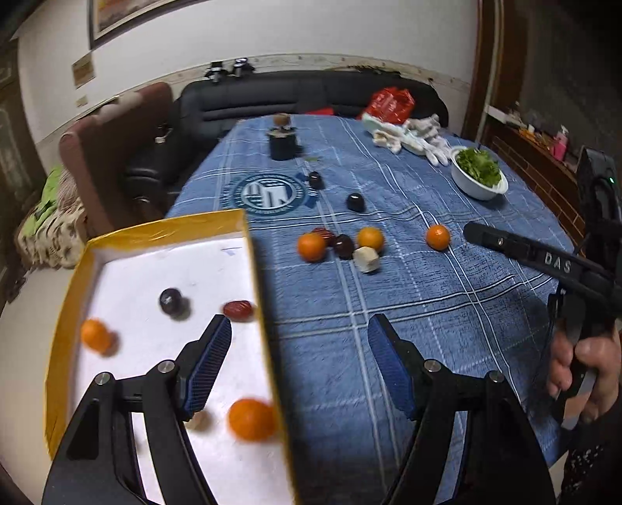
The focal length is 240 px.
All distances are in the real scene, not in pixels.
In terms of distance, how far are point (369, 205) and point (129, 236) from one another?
33.9 centimetres

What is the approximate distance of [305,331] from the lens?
217 millimetres

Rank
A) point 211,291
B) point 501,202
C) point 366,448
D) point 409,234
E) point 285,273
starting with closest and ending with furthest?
point 366,448 → point 211,291 → point 285,273 → point 409,234 → point 501,202

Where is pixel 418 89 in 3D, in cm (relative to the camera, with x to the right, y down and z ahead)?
(74.3, -109.7, 122.3)

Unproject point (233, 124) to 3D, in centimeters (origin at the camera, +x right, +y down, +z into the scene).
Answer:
(-46.4, -78.0, 126.1)

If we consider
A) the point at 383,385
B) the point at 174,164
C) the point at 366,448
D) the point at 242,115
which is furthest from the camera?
the point at 242,115

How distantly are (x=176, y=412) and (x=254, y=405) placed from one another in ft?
0.326

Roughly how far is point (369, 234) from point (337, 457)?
0.230 meters

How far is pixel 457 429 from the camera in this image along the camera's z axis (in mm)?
140

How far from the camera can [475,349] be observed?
0.198 metres

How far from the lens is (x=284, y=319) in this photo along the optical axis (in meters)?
0.225

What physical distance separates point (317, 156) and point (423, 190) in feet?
0.711

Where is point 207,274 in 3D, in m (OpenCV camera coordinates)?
(-0.113, 0.024, 0.244)

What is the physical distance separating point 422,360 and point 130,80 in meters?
2.270

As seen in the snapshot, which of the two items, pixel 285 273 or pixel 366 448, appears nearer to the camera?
pixel 366 448

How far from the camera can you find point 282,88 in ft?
3.939

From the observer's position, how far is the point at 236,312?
20.5 cm

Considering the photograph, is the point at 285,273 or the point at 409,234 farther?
the point at 409,234

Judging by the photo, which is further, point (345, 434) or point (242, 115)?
point (242, 115)

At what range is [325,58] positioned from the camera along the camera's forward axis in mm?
1238

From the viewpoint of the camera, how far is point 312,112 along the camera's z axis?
1228 mm

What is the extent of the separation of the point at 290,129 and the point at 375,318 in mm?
446

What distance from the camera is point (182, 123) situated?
4.055ft
